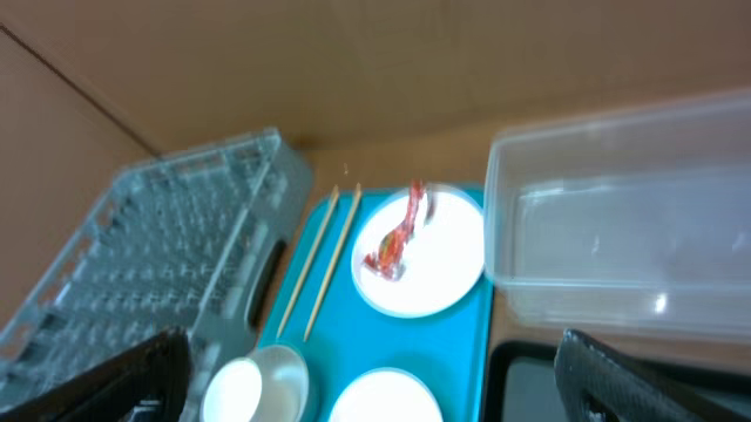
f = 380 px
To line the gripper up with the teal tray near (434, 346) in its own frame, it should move 69 mm right and 248 mm down.
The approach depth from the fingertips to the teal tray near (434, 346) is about 255 mm.
